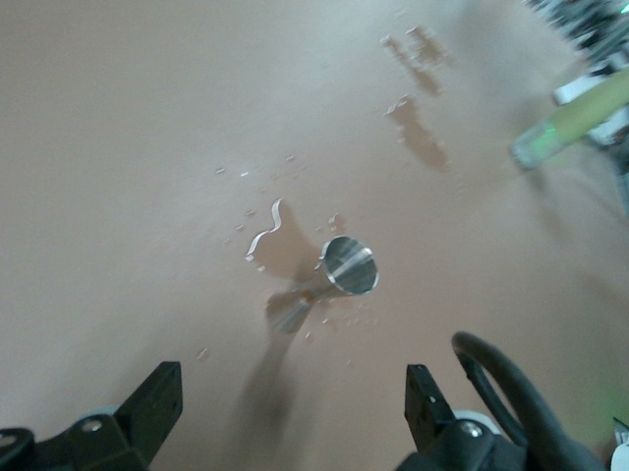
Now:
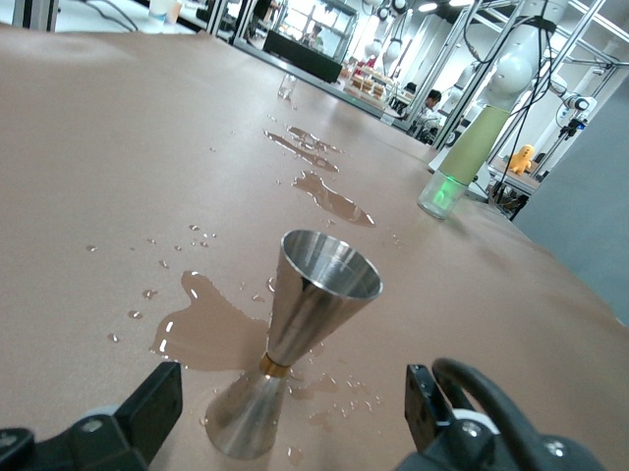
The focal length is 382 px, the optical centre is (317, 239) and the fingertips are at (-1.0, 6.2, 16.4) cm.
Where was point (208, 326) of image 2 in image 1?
[283, 244]
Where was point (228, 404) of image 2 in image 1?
[280, 303]
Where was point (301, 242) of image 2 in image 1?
[334, 247]
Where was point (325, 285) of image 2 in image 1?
[338, 280]
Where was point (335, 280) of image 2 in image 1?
[349, 274]
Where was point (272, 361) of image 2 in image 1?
[309, 294]
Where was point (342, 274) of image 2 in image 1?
[358, 269]
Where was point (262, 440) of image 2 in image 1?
[294, 326]
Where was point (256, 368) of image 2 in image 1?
[299, 293]
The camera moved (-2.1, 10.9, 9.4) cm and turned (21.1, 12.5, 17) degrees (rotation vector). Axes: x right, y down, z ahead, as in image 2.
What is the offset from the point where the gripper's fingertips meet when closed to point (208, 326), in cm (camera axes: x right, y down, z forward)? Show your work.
In image 1: (283, 244)
Lens distortion: small
With the camera's turn undone = (283, 244) rotated by (-21.1, -12.5, -17) degrees = (216, 419)
Shift in y = 419 - 326 = 93 px
Pixels from centre = 419 - 239 = 180 px
Depth = (focal length · move down - pixels from centre · move ahead) / shift = (382 · 10.9 - 180 · 9.4) / 93 = (4163.8 - 1692) / 93 = 2471.8 / 93 = 26.6 cm
Right of the camera = (x - centre x) · depth / focal length = (208 - 317) · 26.6 / 382 = -7.6 cm
Down from the camera = (y - centre y) · depth / focal length = (326 - 239) · 26.6 / 382 = 6.1 cm
From the fingertips = (right, down, depth) - fingertips = (-7.6, 6.1, 26.6) - (-1.0, 6.2, 16.4) = (-6.6, -0.1, 10.2) cm
If I closed now, would that point be between the fingertips? no
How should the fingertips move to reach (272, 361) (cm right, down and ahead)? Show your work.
In image 1: (309, 294)
Lens distortion: small
With the camera's turn undone = (309, 294) rotated by (-21.1, -12.5, -17) degrees = (260, 469)
Shift in y = 469 - 361 = 108 px
Pixels from centre = 469 - 239 = 230 px
Depth = (focal length · move down - pixels from centre · move ahead) / shift = (382 · 10.9 - 230 · 9.4) / 108 = (4163.8 - 2162) / 108 = 2001.8 / 108 = 18.5 cm
Right of the camera = (x - centre x) · depth / focal length = (272 - 317) · 18.5 / 382 = -2.2 cm
Down from the camera = (y - centre y) · depth / focal length = (361 - 239) · 18.5 / 382 = 5.9 cm
From the fingertips = (right, down, depth) - fingertips = (-2.2, 5.9, 18.5) - (-1.0, 6.2, 16.4) = (-1.2, -0.3, 2.1) cm
If I closed now, would that point be between the fingertips? no
